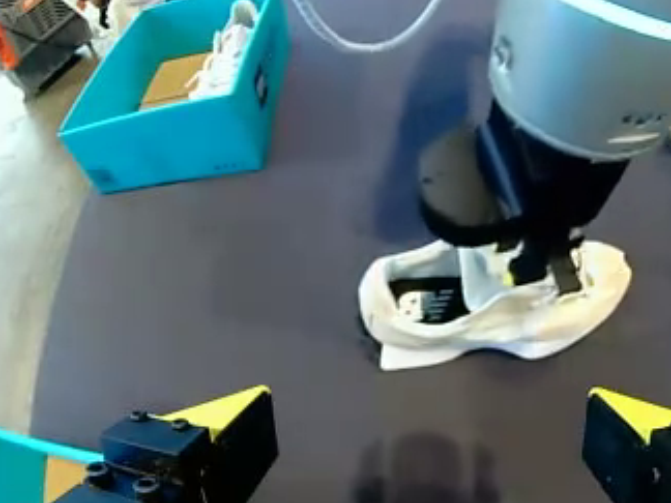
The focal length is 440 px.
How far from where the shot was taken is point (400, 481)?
375 mm

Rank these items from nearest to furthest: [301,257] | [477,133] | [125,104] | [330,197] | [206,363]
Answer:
[477,133] < [206,363] < [301,257] < [330,197] < [125,104]

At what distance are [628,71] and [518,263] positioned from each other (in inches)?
8.37

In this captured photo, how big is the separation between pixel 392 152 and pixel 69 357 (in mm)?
538

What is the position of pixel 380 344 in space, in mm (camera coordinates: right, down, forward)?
(45, 98, 453)

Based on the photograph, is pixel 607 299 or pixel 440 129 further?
pixel 440 129

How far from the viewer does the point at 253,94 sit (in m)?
0.58

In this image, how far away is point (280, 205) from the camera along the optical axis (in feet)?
1.89

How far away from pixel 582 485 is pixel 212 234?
20.66 inches

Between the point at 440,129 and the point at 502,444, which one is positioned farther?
the point at 440,129

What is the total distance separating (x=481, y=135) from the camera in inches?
9.57

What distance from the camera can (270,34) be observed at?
657mm

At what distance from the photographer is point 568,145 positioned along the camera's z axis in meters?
0.16

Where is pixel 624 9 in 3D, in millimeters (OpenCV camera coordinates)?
(85, -76, 98)

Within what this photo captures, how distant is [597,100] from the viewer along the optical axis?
0.13 meters

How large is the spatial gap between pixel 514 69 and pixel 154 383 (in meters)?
0.49

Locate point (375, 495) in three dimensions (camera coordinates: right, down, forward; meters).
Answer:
(0.027, 0.233, 0.372)

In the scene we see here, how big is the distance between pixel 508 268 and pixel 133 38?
0.79 meters

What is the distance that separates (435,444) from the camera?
15.25 inches

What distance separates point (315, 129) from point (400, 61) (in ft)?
0.70

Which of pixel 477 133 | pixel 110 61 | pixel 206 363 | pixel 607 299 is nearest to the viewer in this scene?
pixel 477 133

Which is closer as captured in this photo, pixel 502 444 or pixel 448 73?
pixel 502 444

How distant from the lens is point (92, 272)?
0.58 metres
